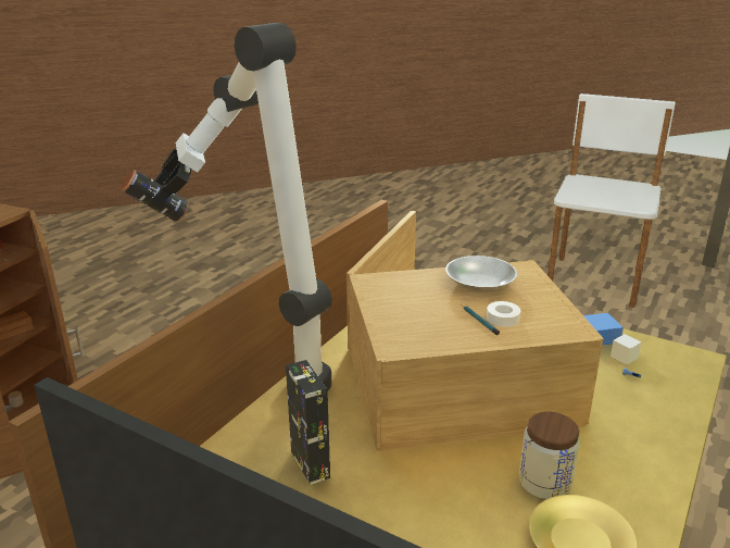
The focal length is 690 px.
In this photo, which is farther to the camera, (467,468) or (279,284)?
(279,284)

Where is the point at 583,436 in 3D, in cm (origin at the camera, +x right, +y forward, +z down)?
(39.5, 123.9, 29.3)

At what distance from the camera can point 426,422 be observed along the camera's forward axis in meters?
1.20

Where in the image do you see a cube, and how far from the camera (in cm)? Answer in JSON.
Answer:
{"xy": [626, 349], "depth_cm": 143.2}

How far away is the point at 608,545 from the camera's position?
1014 mm

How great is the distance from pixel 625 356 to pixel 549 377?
32.9 cm

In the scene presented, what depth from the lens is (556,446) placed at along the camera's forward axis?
1051 millimetres

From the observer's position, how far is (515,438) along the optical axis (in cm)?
123.5

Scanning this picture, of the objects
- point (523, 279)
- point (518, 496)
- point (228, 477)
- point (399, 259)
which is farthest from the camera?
point (399, 259)

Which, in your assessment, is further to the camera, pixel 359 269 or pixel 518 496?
pixel 359 269

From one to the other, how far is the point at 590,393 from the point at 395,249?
1.930 ft

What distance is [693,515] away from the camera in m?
2.00

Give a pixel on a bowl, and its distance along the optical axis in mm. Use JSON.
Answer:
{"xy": [481, 273], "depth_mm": 1404}

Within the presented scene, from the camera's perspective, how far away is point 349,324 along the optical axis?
147.0 centimetres

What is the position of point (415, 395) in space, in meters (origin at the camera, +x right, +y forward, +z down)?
(0.085, 1.167, 0.205)

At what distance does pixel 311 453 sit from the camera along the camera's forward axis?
3.643ft

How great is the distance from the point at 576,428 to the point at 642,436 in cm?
23.7

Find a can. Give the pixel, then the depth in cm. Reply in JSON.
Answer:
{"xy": [148, 192], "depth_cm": 144.7}

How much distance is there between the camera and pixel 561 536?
1030 millimetres

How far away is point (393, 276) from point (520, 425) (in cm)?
38.4
